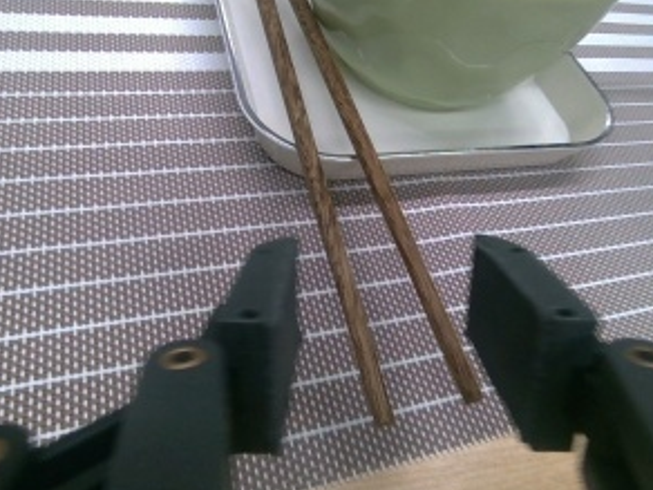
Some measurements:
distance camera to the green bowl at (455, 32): 149 mm
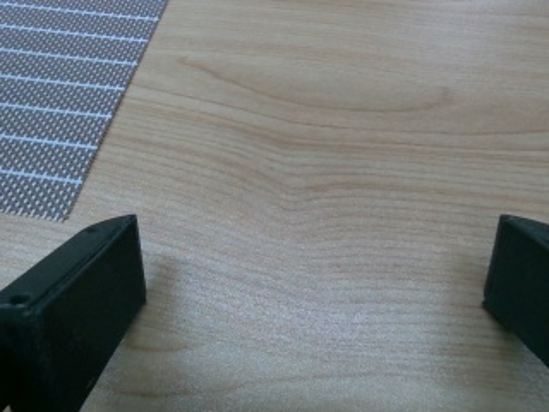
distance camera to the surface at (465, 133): 120 mm
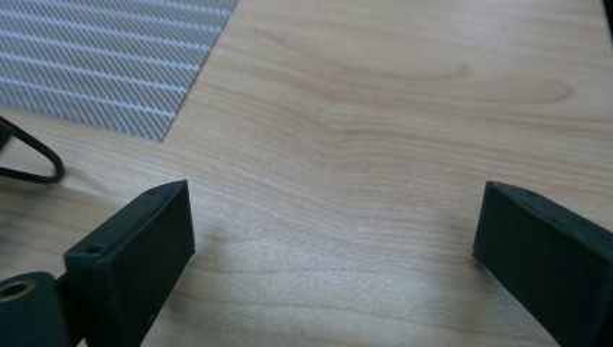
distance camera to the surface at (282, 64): 137 mm
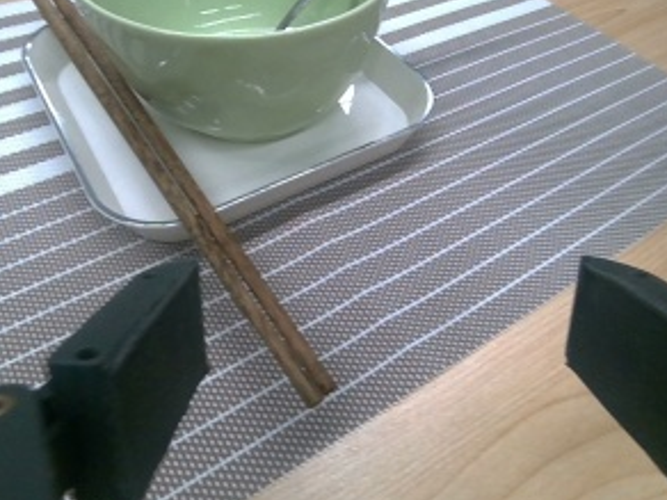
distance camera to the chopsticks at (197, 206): 170 mm
